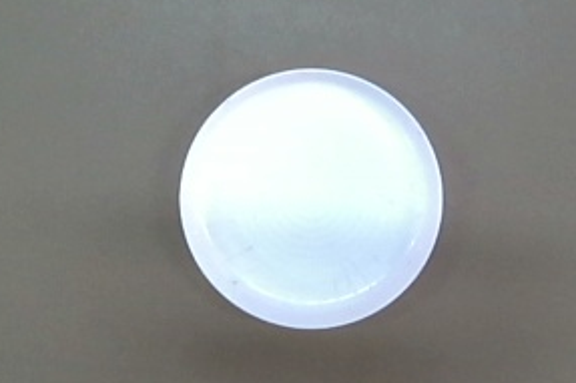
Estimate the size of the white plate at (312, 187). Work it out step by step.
Actual size ≈ 18.4 cm
Opposite edges: (181, 198), (440, 198)
Size in pixels = 440 - 181 = 259 px
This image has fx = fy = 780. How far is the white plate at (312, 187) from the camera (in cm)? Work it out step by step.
Distance from the camera = focal length * actual size / size in pixels = 780 * 18.4 / 259 = 55.4 cm
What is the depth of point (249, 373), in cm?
59.1
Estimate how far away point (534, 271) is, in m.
0.580
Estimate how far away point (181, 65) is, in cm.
54.4
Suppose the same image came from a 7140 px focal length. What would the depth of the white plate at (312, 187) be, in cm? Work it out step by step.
Distance from the camera = focal length * actual size / size in pixels = 7140 * 18.4 / 259 = 507.2 cm
